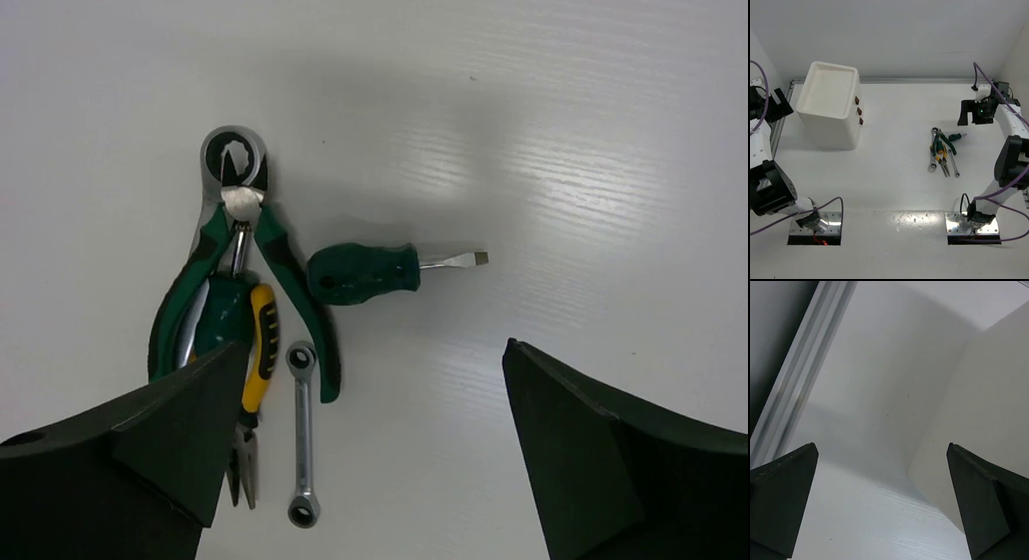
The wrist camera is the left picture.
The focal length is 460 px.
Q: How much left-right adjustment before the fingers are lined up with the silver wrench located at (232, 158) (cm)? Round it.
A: 8 cm to the left
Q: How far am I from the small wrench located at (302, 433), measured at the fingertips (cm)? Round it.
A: 17 cm
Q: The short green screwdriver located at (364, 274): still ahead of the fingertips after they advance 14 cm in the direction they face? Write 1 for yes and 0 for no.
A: 0
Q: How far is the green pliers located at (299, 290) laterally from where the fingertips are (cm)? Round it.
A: 4 cm to the left
